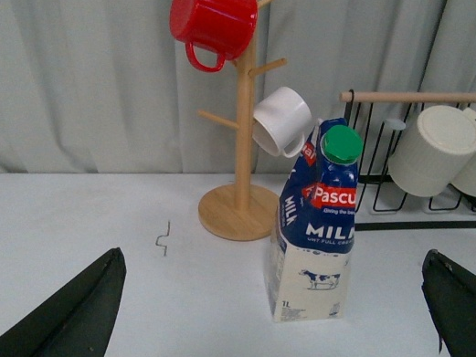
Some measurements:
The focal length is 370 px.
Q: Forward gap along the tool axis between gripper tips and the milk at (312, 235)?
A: 16.1 cm
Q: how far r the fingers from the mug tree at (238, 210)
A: 42.1 cm
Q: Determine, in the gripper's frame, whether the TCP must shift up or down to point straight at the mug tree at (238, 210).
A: down
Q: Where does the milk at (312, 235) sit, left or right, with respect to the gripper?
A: right
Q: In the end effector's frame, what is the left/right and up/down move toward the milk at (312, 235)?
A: right: 5.7 cm and down: 12.6 cm
